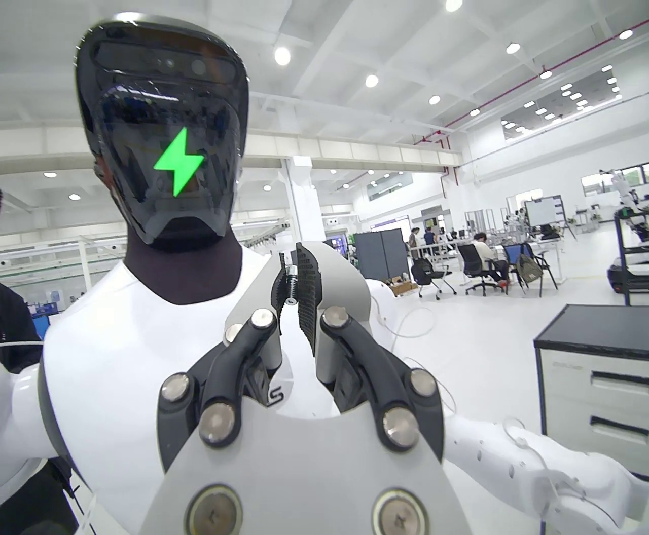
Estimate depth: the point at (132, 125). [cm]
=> 21.5 centimetres.
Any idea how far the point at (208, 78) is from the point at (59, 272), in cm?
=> 658.6 centimetres.
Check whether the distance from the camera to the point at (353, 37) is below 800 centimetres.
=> Yes.
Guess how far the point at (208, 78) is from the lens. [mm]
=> 221 millimetres.
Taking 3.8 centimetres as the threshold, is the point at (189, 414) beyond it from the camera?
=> Yes.
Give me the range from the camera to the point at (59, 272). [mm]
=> 4628 millimetres.
